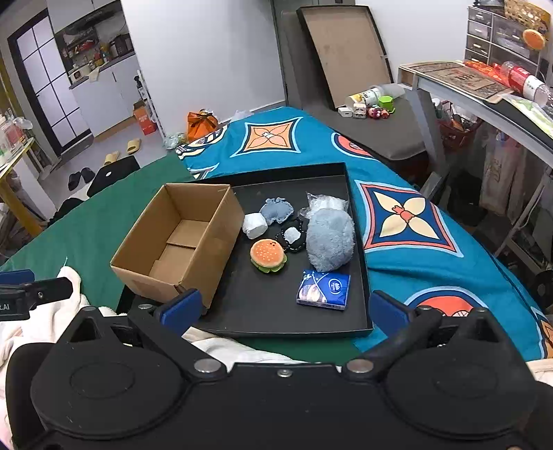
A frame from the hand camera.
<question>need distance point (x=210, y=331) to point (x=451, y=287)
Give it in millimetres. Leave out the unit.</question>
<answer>371</answer>
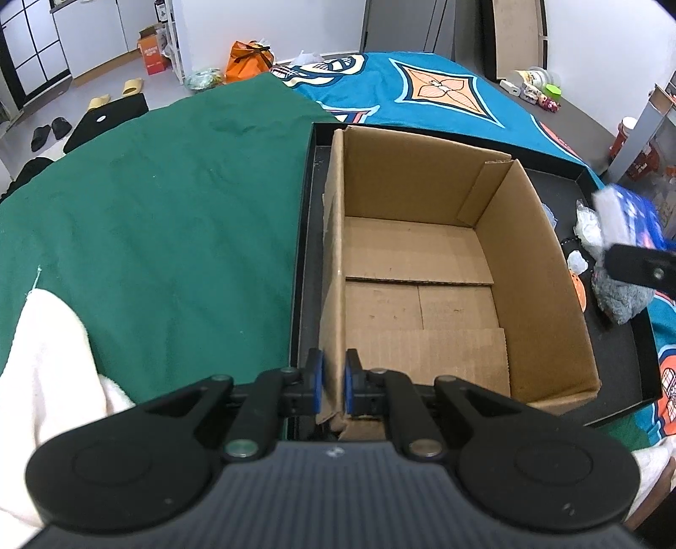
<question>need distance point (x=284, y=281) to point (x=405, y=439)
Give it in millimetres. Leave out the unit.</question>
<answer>214</answer>
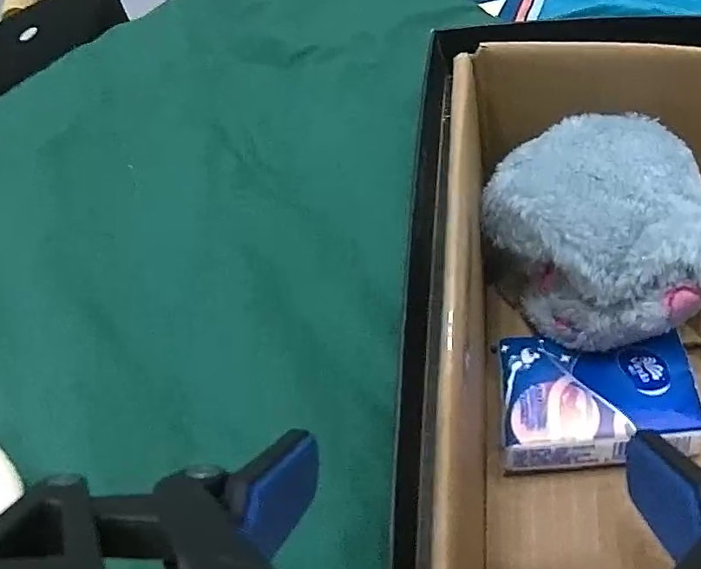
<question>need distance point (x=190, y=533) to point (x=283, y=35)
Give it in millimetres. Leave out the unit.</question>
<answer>401</answer>
